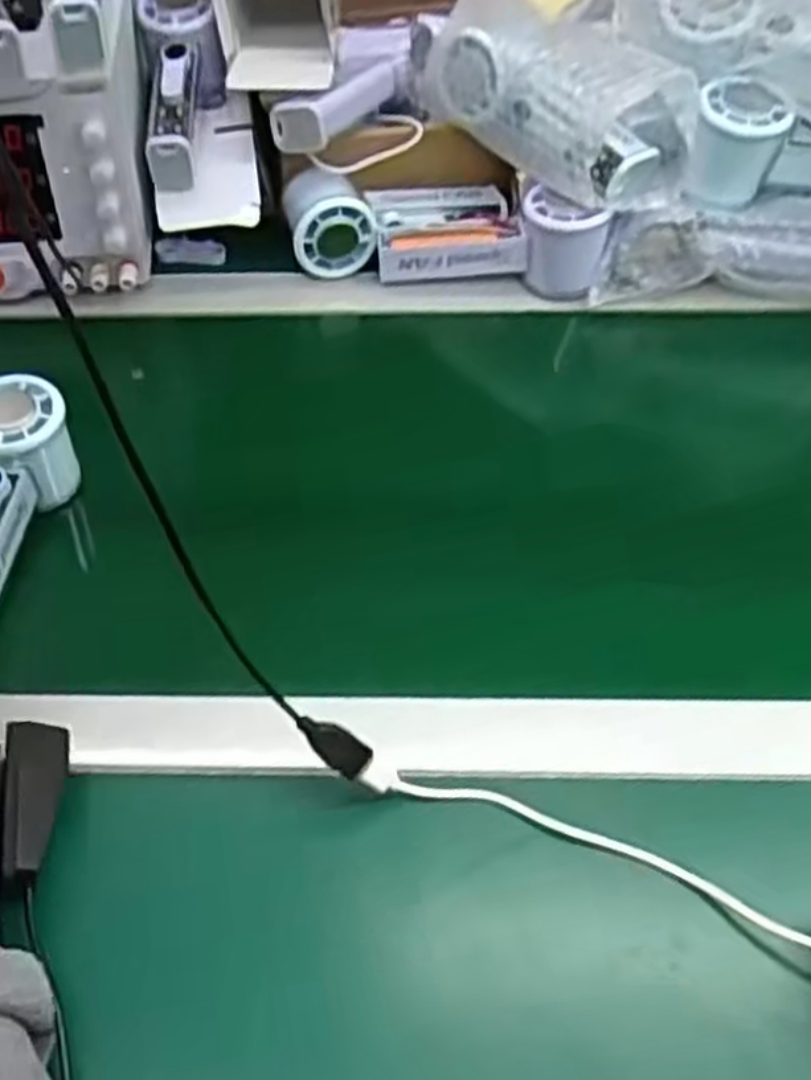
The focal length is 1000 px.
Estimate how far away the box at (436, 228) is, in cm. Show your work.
Edge pixels: (377, 239), (522, 228)
Real span ≈ 10.0 cm
Span in pixels = √((522 − 377)² + (239 − 228)²) = 145 px
Depth = focal length × real span ÷ span in pixels = 1000 × 10.0 ÷ 145 = 69.0 cm
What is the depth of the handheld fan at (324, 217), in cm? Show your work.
Edge pixels: (322, 169), (322, 279)
Real span ≈ 7.6 cm
Span in pixels = 279 − 169 = 110 px
Depth = focal length × real span ÷ span in pixels = 1000 × 7.6 ÷ 110 = 69.1 cm
